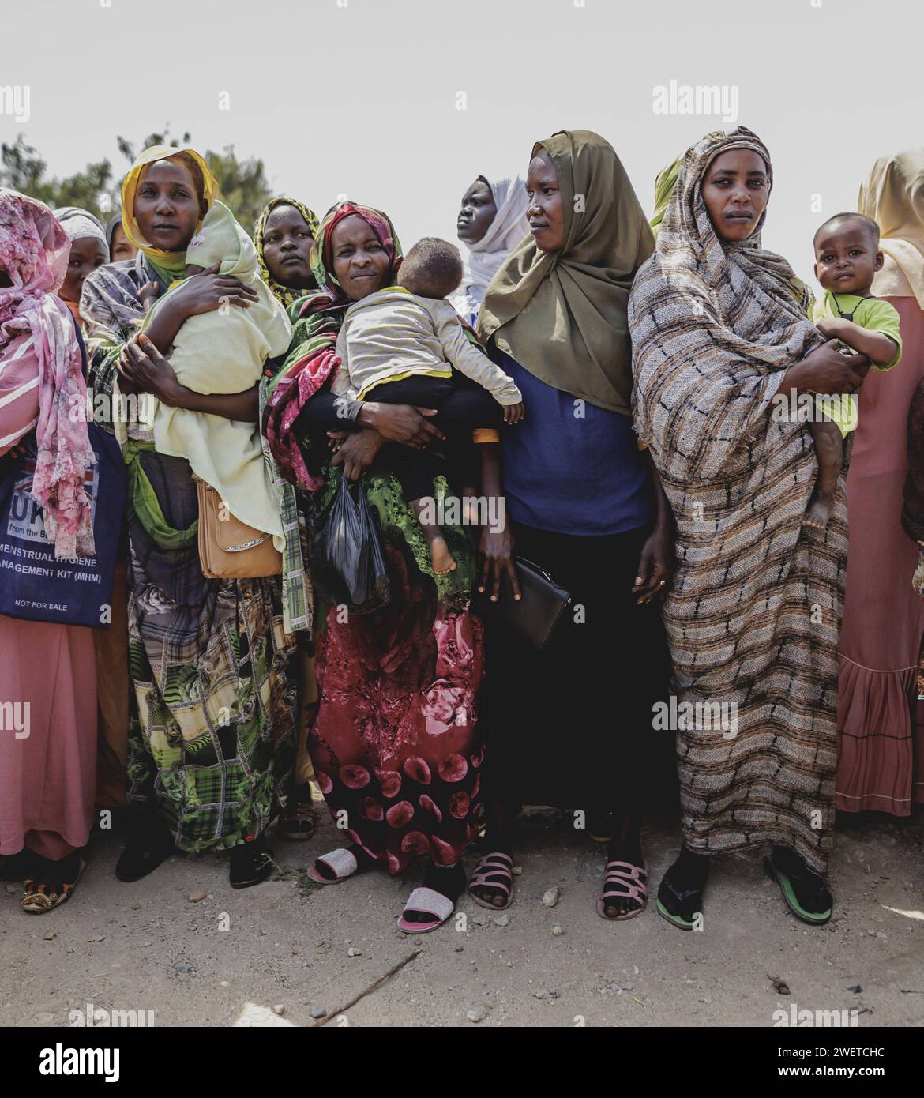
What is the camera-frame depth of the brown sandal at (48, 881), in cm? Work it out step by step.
Opposite edges: (20, 900), (84, 867)
Actual size parallel to the image plane ~ 25.1 cm
Size in the image = sqrt((84 - 20)**2 + (900 - 867)**2) = 72 px
Focal length ~ 820 px
Distance from the camera = focal length * actual size / size in the image = 820 * 25.1 / 72 = 285.9 cm
